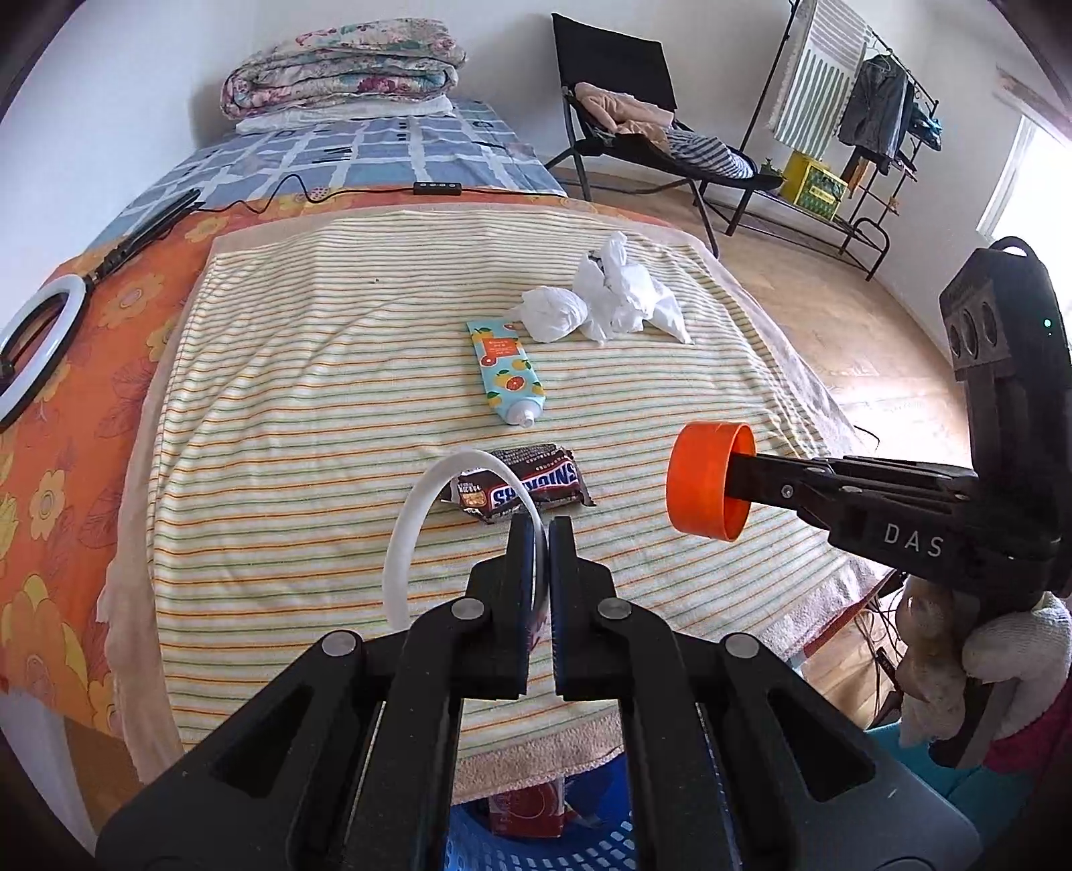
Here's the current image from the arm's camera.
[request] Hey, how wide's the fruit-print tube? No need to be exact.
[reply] ~3 centimeters
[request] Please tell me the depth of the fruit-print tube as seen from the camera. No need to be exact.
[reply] ~28 centimeters
